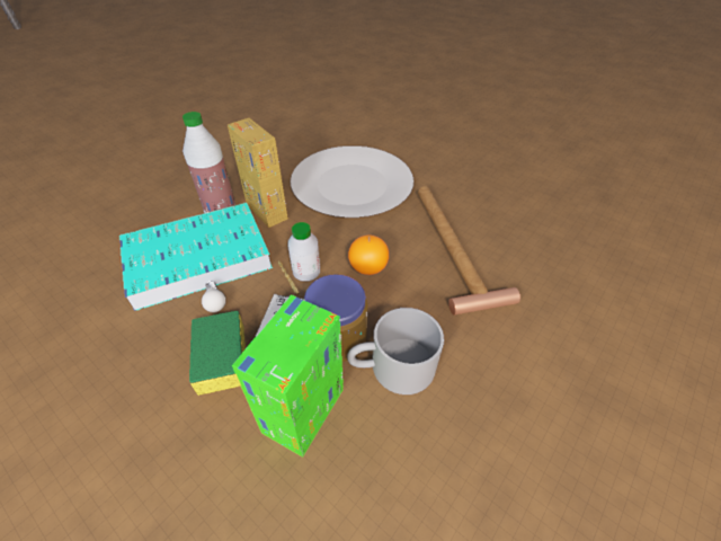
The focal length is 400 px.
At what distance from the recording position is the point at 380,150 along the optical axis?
0.951m

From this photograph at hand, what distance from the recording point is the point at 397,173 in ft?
2.949

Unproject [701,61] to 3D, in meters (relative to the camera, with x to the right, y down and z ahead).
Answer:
(1.184, -0.726, 1.403)

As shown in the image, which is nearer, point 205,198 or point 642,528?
point 642,528

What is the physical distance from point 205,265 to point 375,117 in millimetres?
665

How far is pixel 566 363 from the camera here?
589mm

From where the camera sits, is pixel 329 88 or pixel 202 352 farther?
pixel 329 88

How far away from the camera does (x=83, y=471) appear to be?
483mm

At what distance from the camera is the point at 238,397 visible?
0.549 metres

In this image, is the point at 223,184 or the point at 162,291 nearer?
the point at 162,291

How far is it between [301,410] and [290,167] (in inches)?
25.30

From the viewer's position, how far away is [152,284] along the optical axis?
25.20 inches

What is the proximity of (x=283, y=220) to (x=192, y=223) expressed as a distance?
16.7cm

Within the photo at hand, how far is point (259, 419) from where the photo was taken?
47.7 cm

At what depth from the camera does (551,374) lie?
1.890ft

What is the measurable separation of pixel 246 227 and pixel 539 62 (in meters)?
1.223

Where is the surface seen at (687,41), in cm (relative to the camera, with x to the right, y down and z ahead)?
(125.2, -87.7, 154.5)
